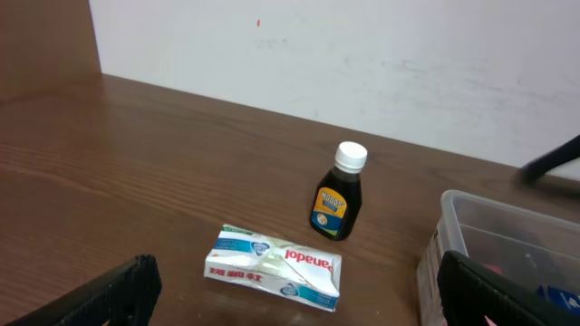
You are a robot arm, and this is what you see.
Q: The small dark bottle near [337, 204] sits on which side of the fingers, left or right?
A: That's right.
Q: For alignment with the white cap near [349, 159], is a left correction of the hand required? (yes/no)
A: no
Q: Estimate how much forward motion is left before the fingertips come level with the white cap near [349, 159]. Report lengths in cm. No need to be exact.
A: I'd say 19 centimetres.
Q: Moving forward 8 centimetres along where it's aimed, does the hand stay short of the small dark bottle near [337, 204]? (yes/no)
A: yes
